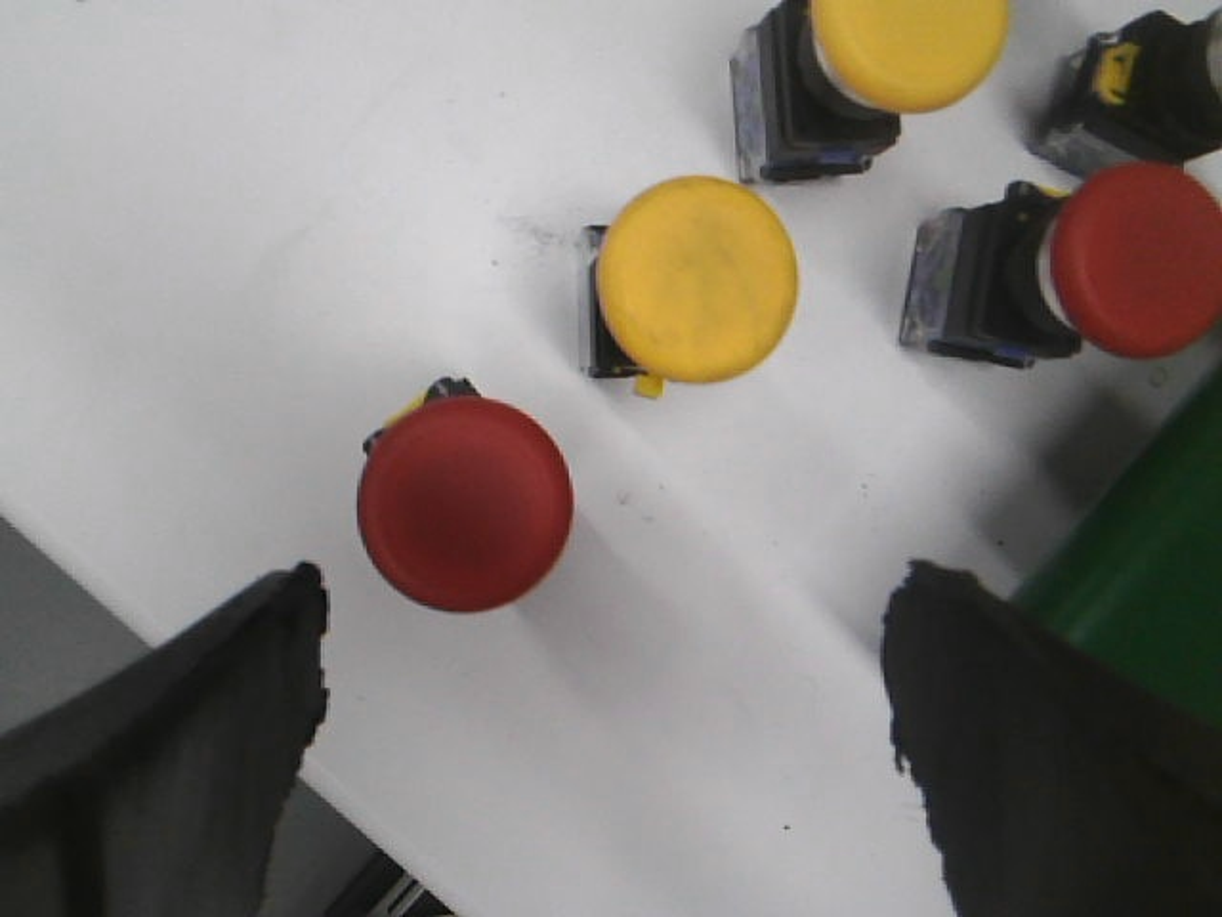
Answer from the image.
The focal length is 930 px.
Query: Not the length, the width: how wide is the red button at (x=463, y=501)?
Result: Measured across, the red button at (x=463, y=501) comes to 38 millimetres.
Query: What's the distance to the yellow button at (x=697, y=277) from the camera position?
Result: The z-distance from the camera to the yellow button at (x=697, y=277) is 172 millimetres.
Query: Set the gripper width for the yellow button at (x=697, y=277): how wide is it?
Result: Width-wise, the yellow button at (x=697, y=277) comes in at 37 millimetres.
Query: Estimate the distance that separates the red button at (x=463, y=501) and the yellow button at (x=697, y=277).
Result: The Euclidean distance from the red button at (x=463, y=501) to the yellow button at (x=697, y=277) measures 59 millimetres.
